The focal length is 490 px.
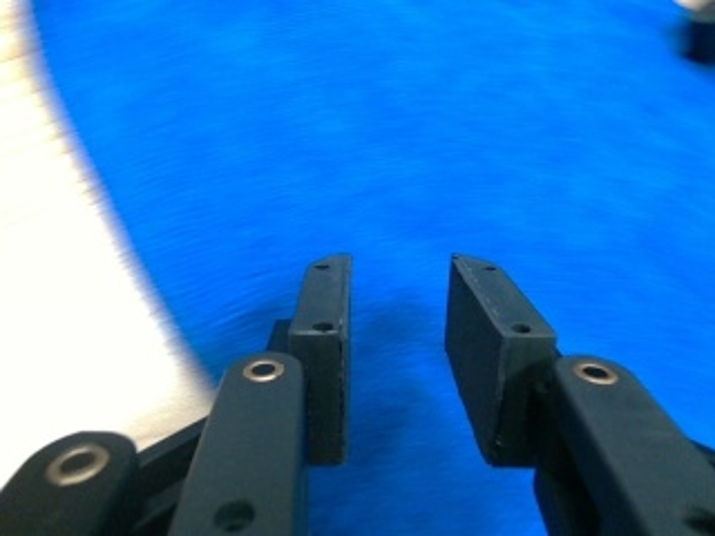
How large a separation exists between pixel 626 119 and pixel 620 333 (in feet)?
0.34

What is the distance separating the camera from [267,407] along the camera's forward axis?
0.06 meters

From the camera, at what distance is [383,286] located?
13.9cm

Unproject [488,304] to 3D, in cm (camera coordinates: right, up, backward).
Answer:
(2.3, -0.6, -8.4)

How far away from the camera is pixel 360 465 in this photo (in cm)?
10.3

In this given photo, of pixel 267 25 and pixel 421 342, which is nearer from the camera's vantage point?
pixel 421 342

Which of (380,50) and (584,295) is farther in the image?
(380,50)

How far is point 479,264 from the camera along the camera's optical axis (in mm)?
100

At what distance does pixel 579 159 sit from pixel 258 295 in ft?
0.44

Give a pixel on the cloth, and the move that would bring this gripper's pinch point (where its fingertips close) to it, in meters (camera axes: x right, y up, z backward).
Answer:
[439,135], offset (0.022, 0.052, -0.071)

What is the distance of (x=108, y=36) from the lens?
0.18 m

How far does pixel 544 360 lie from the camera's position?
75 millimetres

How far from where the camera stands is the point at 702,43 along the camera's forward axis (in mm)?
214

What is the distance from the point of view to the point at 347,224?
0.506 ft

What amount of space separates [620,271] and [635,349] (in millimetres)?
32

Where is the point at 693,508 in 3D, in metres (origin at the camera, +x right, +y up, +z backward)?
(0.034, -0.024, -0.049)

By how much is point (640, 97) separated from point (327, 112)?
13.6 cm

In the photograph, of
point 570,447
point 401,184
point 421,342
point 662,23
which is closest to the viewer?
point 570,447
